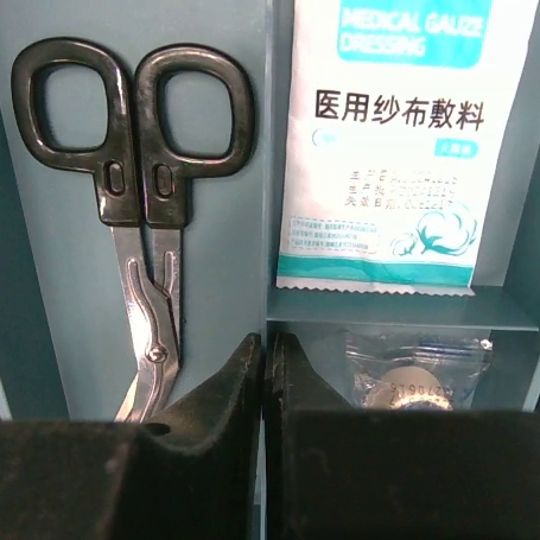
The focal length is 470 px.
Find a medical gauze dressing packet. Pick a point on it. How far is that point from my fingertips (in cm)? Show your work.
Where the fingertips would meet: pixel (267, 342), depth ~ 14.9 cm
Medical gauze dressing packet: pixel (404, 89), depth ~ 11.8 cm
Ahead = object depth - fingertip depth = 11.8 - 14.9 = -3.1 cm
Right of the fingertips ~ 3.6 cm
Down from the fingertips ~ -6.7 cm
Total distance = sqrt(ahead**2 + right**2 + down**2) = sqrt((-3.1)**2 + 3.6**2 + (-6.7)**2) = 8.2 cm
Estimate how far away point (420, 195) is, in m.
0.130
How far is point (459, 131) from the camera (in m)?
0.125
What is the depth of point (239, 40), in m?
0.115
